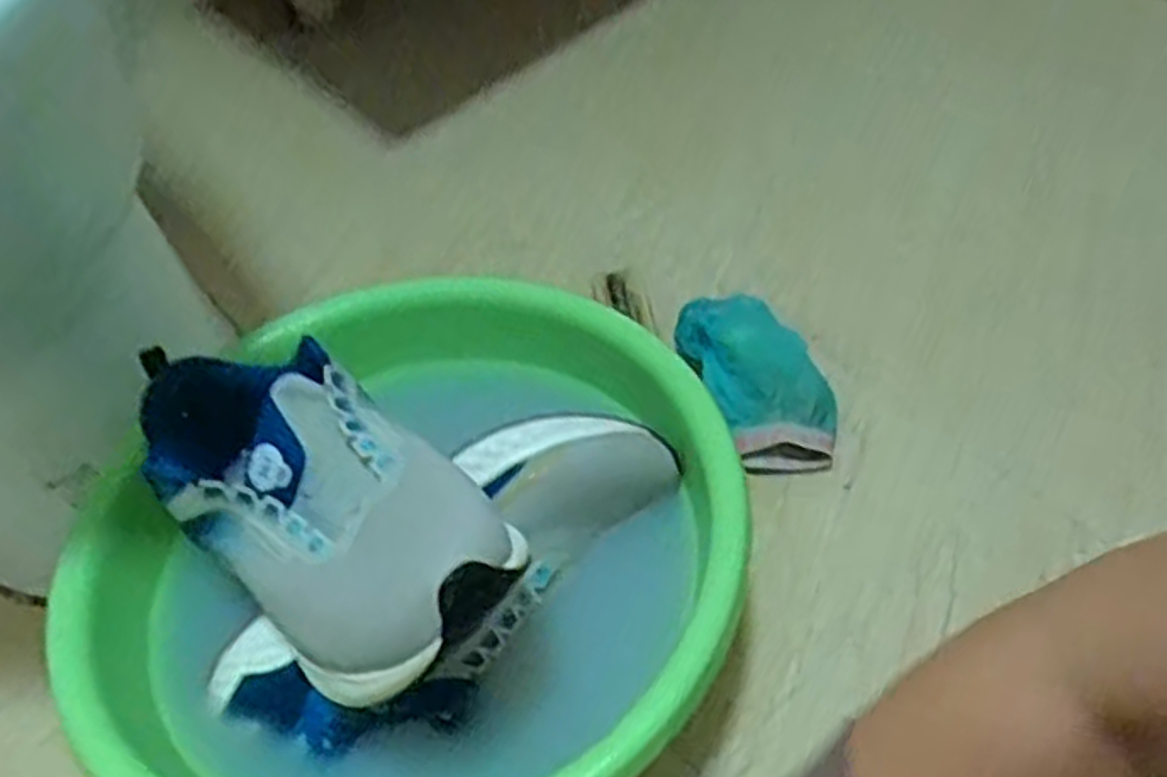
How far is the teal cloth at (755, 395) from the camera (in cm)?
71.7
